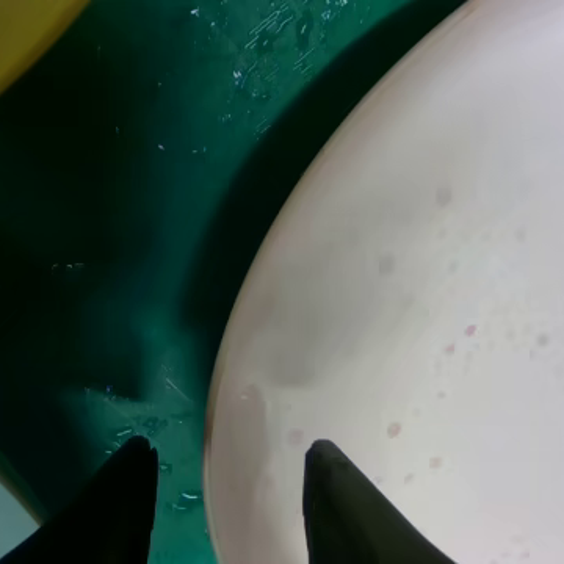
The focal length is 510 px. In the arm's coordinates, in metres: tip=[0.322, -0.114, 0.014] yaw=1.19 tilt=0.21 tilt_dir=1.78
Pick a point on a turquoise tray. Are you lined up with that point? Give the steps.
Turquoise tray: at (104, 235)
Going straight down, the gripper lands at: (215, 423)
Offset right in the image ≈ -0.020 m
Offset up in the image ≈ 0.040 m
Image right, in the arm's axes = (cos(yaw), sin(yaw)) = (cos(1.19), sin(1.19)) = (0.372, 0.928)
Image up, in the arm's axes = (-sin(yaw), cos(yaw)) = (-0.928, 0.372)
Move = offset right * image right + offset up * image up = -0.020 * (0.372, 0.928) + 0.040 * (-0.928, 0.372) = (-0.045, -0.004) m
Goal = tip + move = (0.322, -0.114) + (-0.045, -0.004) = (0.277, -0.118) m
Distance to move = sqrt((-0.045)^2 + (-0.004)^2) = 0.045 m
Lined up (within 0.02 m)? 0.045 >= 0.02, so no
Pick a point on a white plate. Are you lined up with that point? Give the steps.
White plate: at (480, 314)
Going straight down, the gripper lands at: (215, 423)
Offset right in the image ≈ 0.058 m
Offset up in the image ≈ 0.021 m
Image right, in the arm's axes = (cos(yaw), sin(yaw)) = (cos(1.19), sin(1.19)) = (0.372, 0.928)
Image up, in the arm's axes = (-sin(yaw), cos(yaw)) = (-0.928, 0.372)
Move = offset right * image right + offset up * image up = 0.058 * (0.372, 0.928) + 0.021 * (-0.928, 0.372) = (0.002, 0.062) m
Goal = tip + move = (0.322, -0.114) + (0.002, 0.062) = (0.324, -0.052) m
Distance to move = sqrt(0.002^2 + 0.062^2) = 0.062 m
Lined up (within 0.02 m)? 0.062 >= 0.02, so no
